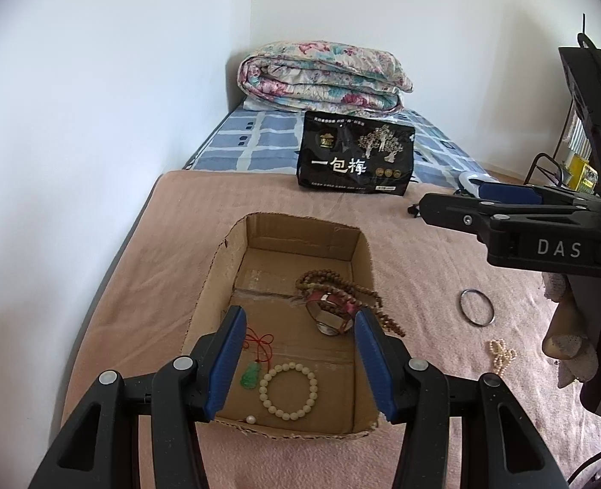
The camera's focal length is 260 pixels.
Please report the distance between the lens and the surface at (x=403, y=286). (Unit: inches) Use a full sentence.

The distance between the lens and the surface at (x=403, y=286) is 14.0 in.

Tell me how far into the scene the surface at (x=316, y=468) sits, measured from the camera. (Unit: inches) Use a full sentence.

The surface at (x=316, y=468) sits 7.2 in from the camera.

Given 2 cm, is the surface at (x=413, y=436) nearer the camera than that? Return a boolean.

false

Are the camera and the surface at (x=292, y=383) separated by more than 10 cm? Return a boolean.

true

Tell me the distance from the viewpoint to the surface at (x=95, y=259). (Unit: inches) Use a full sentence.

From the lens, the surface at (x=95, y=259) is about 11.9 in away.

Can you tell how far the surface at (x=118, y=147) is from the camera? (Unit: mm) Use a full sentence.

The camera sees the surface at (x=118, y=147) at a depth of 336 mm.

